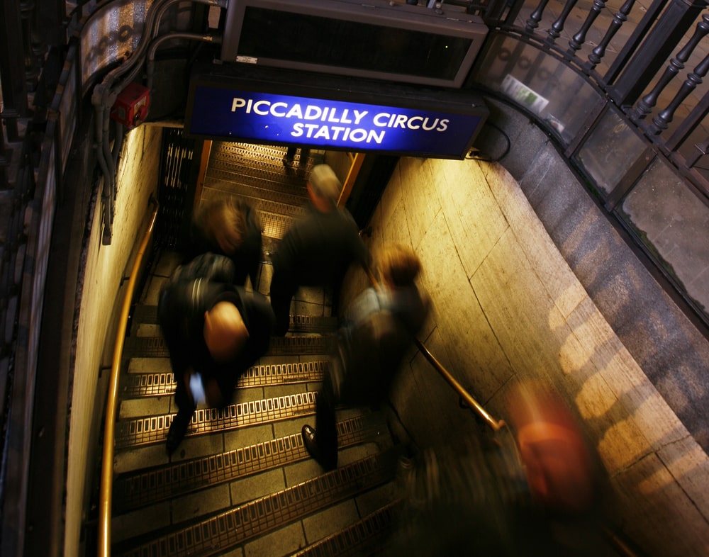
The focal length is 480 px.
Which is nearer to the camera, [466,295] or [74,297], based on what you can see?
[74,297]

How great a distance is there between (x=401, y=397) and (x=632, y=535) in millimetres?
2696

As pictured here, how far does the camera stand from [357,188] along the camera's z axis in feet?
20.6

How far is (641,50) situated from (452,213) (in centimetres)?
208

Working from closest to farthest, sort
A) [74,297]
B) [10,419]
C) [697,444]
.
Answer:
[10,419]
[74,297]
[697,444]

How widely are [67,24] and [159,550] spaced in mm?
3092

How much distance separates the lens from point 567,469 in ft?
8.45

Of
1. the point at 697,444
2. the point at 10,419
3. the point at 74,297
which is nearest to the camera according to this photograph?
the point at 10,419

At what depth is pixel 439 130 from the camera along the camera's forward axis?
3.57 m

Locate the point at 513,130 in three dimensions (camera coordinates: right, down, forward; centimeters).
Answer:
(124, -115, 372)

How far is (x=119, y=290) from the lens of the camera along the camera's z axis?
432 centimetres

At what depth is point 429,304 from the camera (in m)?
4.75

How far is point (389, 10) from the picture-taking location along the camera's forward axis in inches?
118

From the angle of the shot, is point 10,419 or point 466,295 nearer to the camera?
point 10,419

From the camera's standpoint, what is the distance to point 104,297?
10.9 ft

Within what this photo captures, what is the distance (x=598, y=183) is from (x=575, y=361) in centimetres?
119

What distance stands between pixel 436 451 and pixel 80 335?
341 centimetres

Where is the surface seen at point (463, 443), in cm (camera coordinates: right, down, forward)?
(98, 149, 429)

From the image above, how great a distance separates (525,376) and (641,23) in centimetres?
248

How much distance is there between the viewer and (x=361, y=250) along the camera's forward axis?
396 cm

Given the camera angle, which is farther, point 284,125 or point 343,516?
point 343,516

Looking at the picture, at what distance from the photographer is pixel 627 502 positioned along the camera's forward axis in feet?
9.61

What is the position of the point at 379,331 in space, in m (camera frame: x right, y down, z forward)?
(0.17, 0.37, 3.31)
